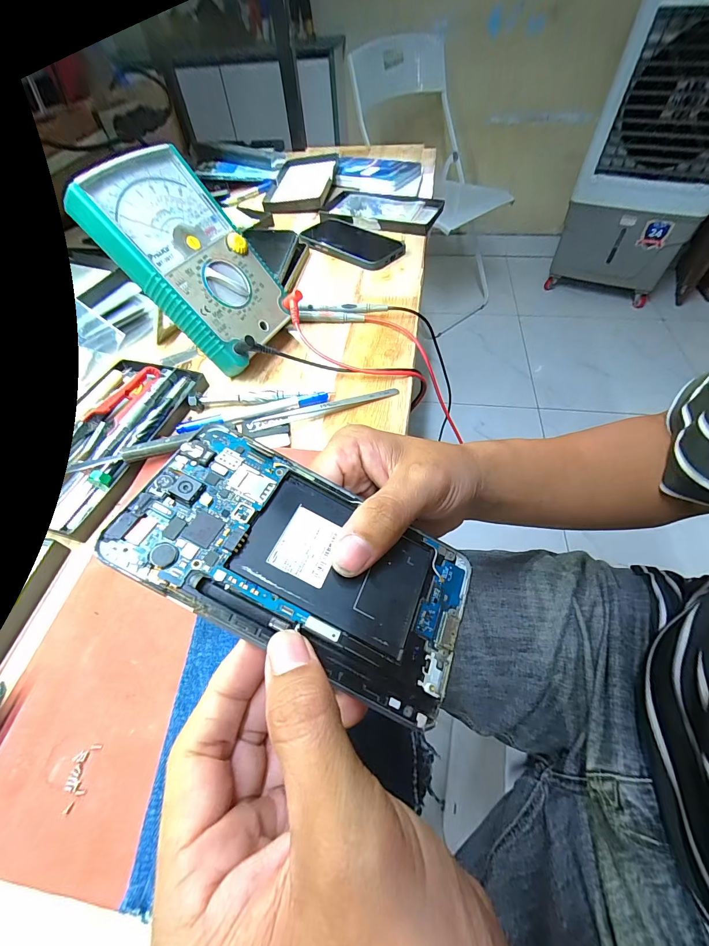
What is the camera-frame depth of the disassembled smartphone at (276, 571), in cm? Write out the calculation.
Edges: (122, 509), (447, 685)
Real span across the line of sight ≈ 16.2 cm
Apparent span = √((447 - 122)² + (685 - 509)²) = 370 px
Focal length ≈ 350 px
Depth = focal length × real span / apparent span = 350 × 16.2 / 370 = 15.3 cm
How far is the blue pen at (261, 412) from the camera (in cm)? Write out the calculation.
Edges: (175, 429), (327, 393)
Real span across the line of sight ≈ 13.7 cm
Apparent span = √((327 - 175)² + (429 - 393)²) = 156 px
Depth = focal length × real span / apparent span = 350 × 13.7 / 156 = 30.7 cm
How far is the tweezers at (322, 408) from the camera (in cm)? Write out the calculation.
Edges: (246, 427), (398, 392)
Real span across the line of sight ≈ 13.7 cm
Apparent span = √((398 - 246)² + (427 - 392)²) = 156 px
Depth = focal length × real span / apparent span = 350 × 13.7 / 156 = 30.7 cm
